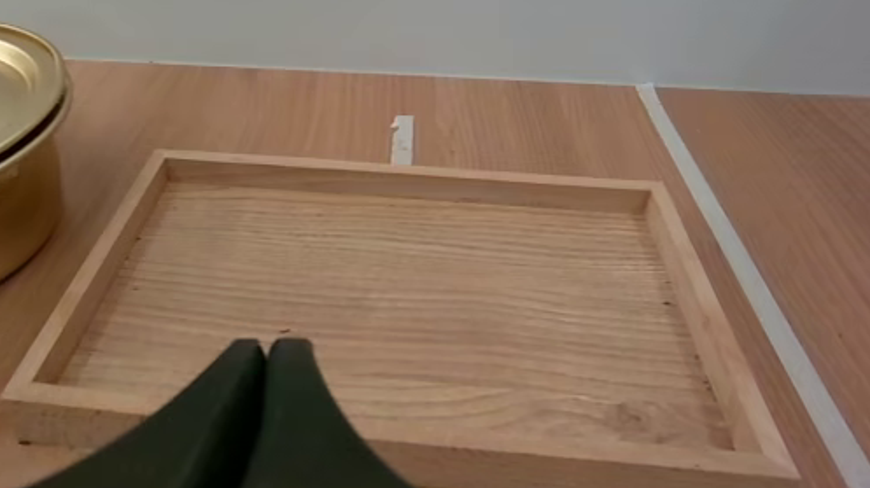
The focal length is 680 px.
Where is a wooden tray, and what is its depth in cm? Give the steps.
Location: (522, 334)
Opposite edges: (69, 286), (742, 355)
Apparent size = √((742 − 69)² + (355 − 286)²) = 677 px
Real size ≈ 26.0 cm
Distance = focal length × real size ÷ apparent size = 680 × 26.0 ÷ 677 = 26.1 cm
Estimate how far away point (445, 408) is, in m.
0.25
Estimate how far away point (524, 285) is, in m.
0.30
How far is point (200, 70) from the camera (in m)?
0.49
